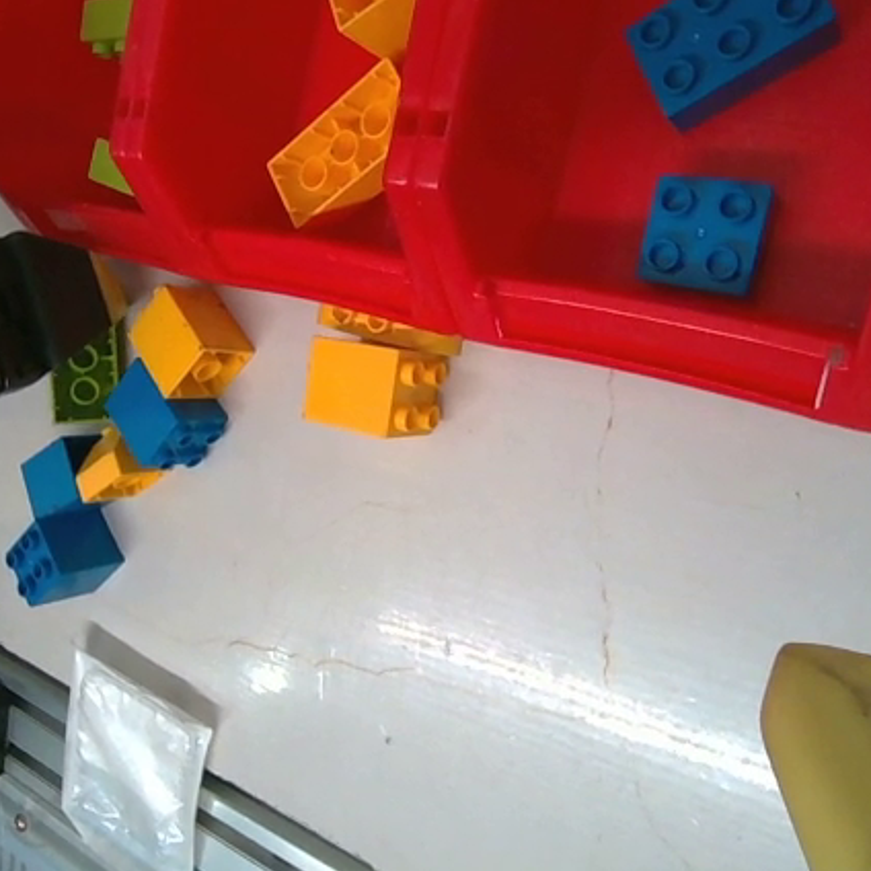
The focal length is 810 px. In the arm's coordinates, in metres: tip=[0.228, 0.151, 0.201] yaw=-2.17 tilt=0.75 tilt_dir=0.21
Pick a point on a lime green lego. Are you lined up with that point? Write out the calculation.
Lime green lego: pixel (105, 15)
Going straight down, the gripper lands at: (702, 510)
Offset right in the image ≈ -0.243 m
Offset up in the image ≈ 0.210 m
Image right, in the arm's axes = (cos(yaw), sin(yaw)) = (cos(-2.17), sin(-2.17)) = (-0.564, -0.826)
Image up, in the arm's axes = (-sin(yaw), cos(yaw)) = (0.826, -0.564)
Move = offset right × image right + offset up × image up = -0.243 × (-0.564, -0.826) + 0.210 × (0.826, -0.564) = (0.311, 0.082) m
Target = tip + move = (0.228, 0.151) + (0.311, 0.082) = (0.539, 0.233) m
Distance to move = √(0.311² + 0.082²) = 0.322 m
Lined up (within 0.02 m)? 0.322 ≥ 0.02, so no
